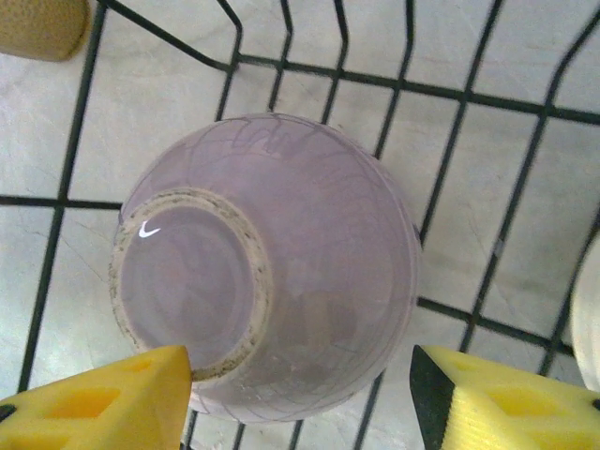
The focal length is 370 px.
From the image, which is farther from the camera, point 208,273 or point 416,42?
point 416,42

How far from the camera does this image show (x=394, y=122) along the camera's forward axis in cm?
16.6

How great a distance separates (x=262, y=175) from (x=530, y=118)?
0.396 ft

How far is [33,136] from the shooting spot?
0.810 ft

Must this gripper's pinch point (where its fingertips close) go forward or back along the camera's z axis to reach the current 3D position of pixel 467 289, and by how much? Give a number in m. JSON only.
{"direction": "forward", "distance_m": 0.063}

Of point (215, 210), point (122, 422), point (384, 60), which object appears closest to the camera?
point (122, 422)

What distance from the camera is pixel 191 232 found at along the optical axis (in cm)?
9.2

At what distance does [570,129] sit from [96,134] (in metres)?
0.248

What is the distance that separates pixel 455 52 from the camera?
6.20 inches

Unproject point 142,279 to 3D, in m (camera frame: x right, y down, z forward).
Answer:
(-0.040, 0.014, 0.097)

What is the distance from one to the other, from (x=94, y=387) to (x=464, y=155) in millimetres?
153

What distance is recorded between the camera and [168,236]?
0.308 feet

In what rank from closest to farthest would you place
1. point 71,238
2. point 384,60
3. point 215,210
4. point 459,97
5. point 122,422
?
1. point 122,422
2. point 215,210
3. point 459,97
4. point 384,60
5. point 71,238

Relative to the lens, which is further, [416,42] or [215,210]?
[416,42]

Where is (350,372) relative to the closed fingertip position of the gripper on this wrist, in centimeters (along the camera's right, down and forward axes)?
(1.3, 0.5, 0.7)

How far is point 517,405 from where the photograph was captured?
7.0 cm

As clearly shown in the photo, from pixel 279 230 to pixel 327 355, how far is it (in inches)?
1.39

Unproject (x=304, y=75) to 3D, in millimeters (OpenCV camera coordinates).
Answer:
(4, -74, 181)

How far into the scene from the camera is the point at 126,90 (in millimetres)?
219

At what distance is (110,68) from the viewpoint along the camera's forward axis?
0.733 feet

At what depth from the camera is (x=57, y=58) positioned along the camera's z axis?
22.9 centimetres

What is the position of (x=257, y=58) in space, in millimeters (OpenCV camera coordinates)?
(-19, -84, 183)

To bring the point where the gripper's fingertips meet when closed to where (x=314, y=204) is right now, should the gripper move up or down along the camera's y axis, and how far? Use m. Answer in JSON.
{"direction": "up", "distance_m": 0.041}

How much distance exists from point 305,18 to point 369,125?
0.064 metres

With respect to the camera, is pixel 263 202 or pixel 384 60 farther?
pixel 384 60

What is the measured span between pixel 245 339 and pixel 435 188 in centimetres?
11.2

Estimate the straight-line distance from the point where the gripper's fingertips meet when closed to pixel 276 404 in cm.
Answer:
1.4
